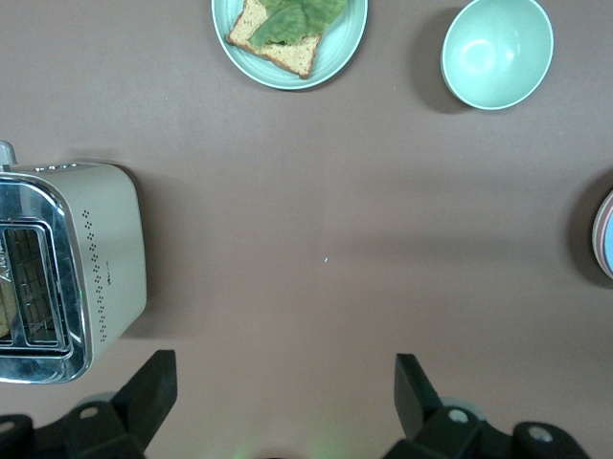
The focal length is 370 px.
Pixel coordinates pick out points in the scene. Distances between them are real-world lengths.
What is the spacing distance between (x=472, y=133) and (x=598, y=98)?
6.92 inches

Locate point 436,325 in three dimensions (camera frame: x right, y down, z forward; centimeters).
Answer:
(20.7, 15.1, 60.6)

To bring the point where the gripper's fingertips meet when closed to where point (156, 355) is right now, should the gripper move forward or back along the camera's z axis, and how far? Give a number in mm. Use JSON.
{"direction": "back", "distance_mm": 21}

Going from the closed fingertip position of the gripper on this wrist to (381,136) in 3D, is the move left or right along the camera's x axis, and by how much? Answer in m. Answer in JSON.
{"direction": "right", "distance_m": 0.114}

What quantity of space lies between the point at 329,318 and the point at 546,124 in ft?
1.417

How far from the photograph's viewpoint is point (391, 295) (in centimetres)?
59.3

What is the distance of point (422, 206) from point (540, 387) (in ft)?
1.281

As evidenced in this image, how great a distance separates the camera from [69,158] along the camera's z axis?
1.784 feet

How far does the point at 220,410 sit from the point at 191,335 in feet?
0.508

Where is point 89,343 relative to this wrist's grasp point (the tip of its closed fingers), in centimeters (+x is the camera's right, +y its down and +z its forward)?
(-24.8, 6.8, 26.9)

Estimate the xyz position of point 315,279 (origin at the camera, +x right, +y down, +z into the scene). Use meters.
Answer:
(0.010, 0.073, 0.587)

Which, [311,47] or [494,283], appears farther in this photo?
[494,283]

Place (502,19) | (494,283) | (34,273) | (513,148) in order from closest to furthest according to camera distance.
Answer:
(34,273), (502,19), (513,148), (494,283)

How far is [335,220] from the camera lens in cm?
56.3

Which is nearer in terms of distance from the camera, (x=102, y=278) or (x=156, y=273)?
(x=102, y=278)

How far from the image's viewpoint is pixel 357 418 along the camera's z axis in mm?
654

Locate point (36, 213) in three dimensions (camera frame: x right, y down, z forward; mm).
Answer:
(-285, -21, 384)

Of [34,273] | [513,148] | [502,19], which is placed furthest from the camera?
[513,148]

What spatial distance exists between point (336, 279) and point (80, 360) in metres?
0.357

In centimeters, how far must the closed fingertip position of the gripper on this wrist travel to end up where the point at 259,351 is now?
48.3

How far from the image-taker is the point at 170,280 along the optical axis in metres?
0.592

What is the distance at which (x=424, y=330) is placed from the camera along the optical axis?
0.608 m

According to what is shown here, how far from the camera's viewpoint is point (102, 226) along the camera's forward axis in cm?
45.0

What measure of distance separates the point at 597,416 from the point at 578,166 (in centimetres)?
44.6

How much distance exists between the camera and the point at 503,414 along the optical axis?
648 mm

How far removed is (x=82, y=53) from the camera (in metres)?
0.507
